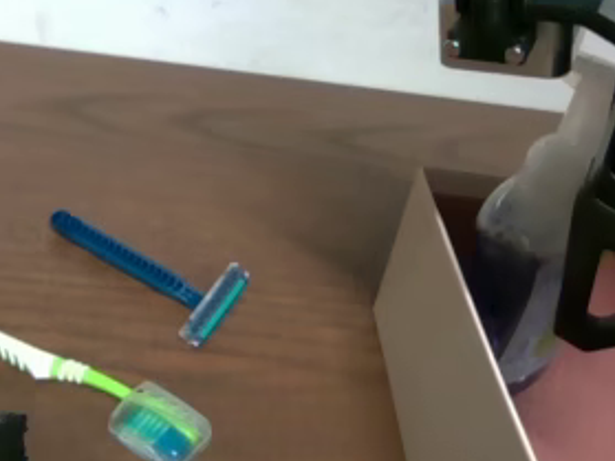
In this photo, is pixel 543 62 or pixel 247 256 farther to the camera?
pixel 247 256

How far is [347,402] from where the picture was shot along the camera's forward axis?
33.8 centimetres

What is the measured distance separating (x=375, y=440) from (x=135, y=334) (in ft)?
0.405

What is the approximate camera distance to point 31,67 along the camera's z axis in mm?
554

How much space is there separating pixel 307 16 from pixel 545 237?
1.186 ft

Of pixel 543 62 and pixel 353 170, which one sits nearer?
pixel 543 62

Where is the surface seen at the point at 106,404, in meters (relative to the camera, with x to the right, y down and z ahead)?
(-0.084, 0.073, 0.314)

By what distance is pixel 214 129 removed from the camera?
528mm

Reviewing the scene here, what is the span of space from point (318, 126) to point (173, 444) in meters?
0.322

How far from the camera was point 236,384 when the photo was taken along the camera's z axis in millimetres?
336

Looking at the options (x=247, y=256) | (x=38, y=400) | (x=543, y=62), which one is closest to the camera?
(x=543, y=62)

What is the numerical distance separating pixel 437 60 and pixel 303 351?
36.8 centimetres

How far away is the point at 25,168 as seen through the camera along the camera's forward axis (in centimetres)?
44.4

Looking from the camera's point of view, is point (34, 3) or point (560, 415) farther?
point (34, 3)

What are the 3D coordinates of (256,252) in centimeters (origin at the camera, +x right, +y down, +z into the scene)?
(-2.8, 1.2, 41.9)

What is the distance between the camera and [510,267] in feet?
1.018

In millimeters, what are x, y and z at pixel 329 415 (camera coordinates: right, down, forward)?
(11, 84, 330)

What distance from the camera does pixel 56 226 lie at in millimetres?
393

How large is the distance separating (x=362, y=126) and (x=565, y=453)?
1.042ft

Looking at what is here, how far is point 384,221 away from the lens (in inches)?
18.53

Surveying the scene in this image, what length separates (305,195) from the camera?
478 mm

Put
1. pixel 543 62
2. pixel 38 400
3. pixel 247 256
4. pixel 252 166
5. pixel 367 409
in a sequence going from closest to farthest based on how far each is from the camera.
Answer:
1. pixel 543 62
2. pixel 38 400
3. pixel 367 409
4. pixel 247 256
5. pixel 252 166

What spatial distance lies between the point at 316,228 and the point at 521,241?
16.8 cm
